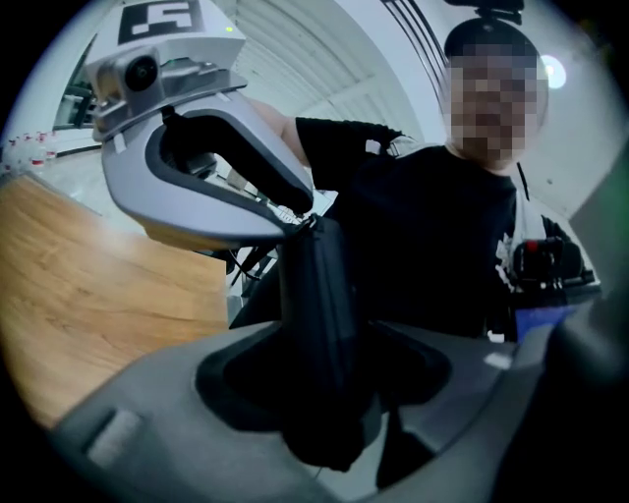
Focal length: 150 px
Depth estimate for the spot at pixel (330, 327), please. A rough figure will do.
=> approximately 8 cm
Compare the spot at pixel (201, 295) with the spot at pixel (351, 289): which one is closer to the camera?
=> the spot at pixel (351, 289)
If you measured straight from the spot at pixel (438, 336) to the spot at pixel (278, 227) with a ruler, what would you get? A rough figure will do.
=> approximately 10 cm
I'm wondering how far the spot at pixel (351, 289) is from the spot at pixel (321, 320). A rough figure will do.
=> approximately 3 cm
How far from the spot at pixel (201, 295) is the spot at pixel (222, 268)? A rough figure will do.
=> approximately 13 cm
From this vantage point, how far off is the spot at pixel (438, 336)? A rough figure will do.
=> approximately 6 cm
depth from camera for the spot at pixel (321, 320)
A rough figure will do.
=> approximately 8 cm
